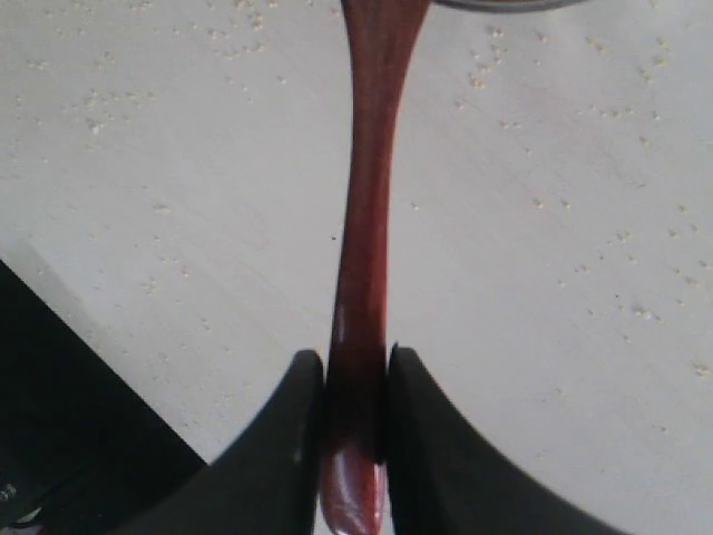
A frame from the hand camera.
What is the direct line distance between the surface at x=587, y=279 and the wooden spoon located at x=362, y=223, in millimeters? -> 144 millimeters
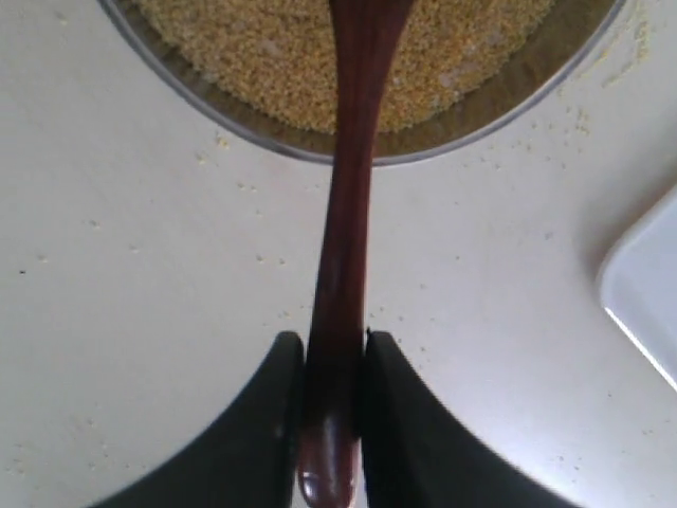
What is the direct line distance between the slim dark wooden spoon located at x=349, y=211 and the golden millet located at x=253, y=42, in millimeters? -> 53 millimeters
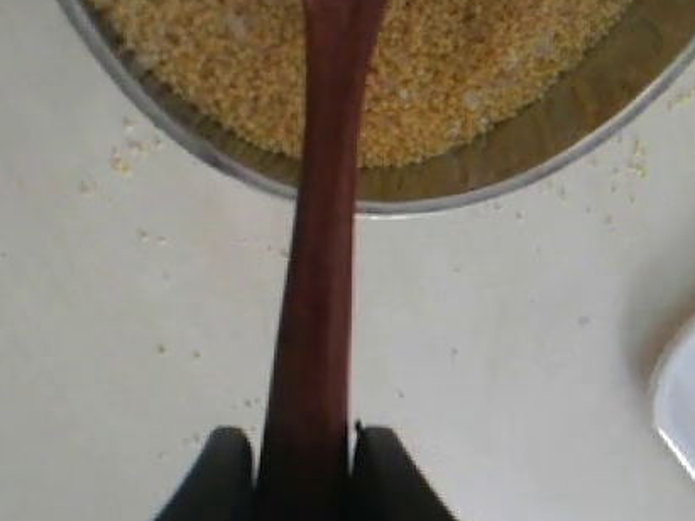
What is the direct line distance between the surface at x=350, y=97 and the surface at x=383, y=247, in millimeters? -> 122 millimeters
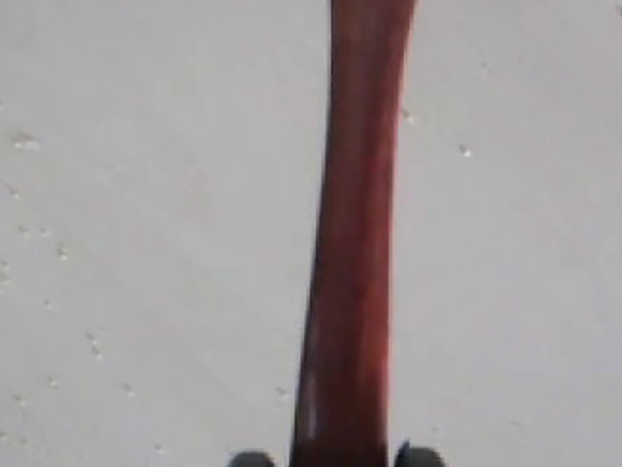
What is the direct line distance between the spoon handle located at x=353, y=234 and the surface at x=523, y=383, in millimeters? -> 149 millimeters
